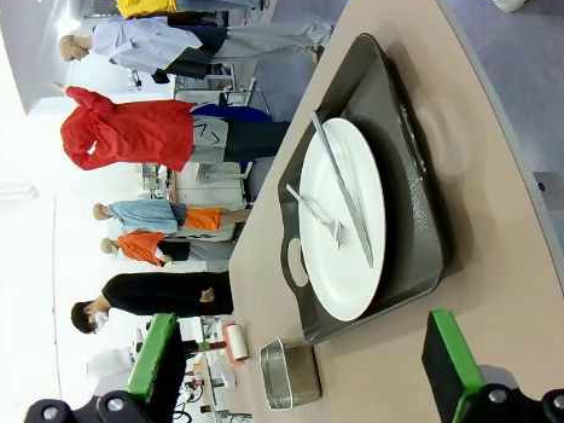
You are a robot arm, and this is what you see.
(1) Would you say the surface at x=425, y=111 sits under 20 in away from the camera?
Solution: yes
(2) What's the distance to the surface at x=158, y=33 from the camera position?
Solution: 82.4 in
(3) How far off is the surface at x=552, y=316 from whoever took this picture?
Solution: 10.3 in
(4) The surface at x=301, y=149: more than 10 in from the lens or not?
Solution: yes
(5) Given the surface at x=396, y=290 and the surface at x=313, y=138, return the one closer to the camera.
Solution: the surface at x=396, y=290
(6) Kindly provide the distance between the surface at x=158, y=33 and the surface at x=396, y=290.
Solution: 81.4 in
(7) depth from camera for the surface at x=406, y=242
Solution: 17.3 in
